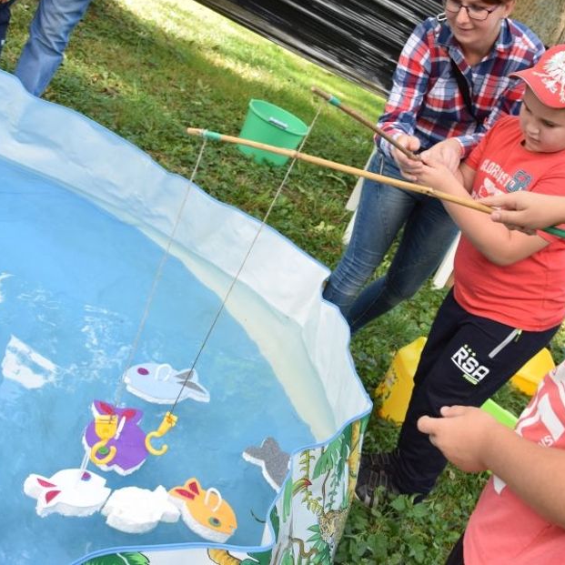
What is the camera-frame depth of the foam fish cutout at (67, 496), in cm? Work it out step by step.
Edges: (23, 490), (111, 490)
Real size across the view ≈ 19.8 cm
Size in the image = 111 - 23 = 88 px
Focal length ≈ 750 px
Depth = focal length × real size / size in the image = 750 × 19.8 / 88 = 168.8 cm
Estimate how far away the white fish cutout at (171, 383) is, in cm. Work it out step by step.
Edges: (123, 383), (205, 387)
Real size across the view ≈ 23.7 cm
Size in the image = √((205 - 123)² + (387 - 383)²) = 82 px
Depth = focal length × real size / size in the image = 750 × 23.7 / 82 = 216.8 cm
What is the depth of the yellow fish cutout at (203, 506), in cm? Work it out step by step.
Edges: (176, 486), (225, 542)
Real size across the view ≈ 18.0 cm
Size in the image = √((225 - 176)² + (542 - 486)²) = 74 px
Depth = focal length × real size / size in the image = 750 × 18.0 / 74 = 182.4 cm
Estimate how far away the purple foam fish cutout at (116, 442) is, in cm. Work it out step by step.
Edges: (107, 402), (107, 471)
Real size across the view ≈ 17.4 cm
Size in the image = 471 - 402 = 69 px
Depth = focal length × real size / size in the image = 750 × 17.4 / 69 = 189.1 cm
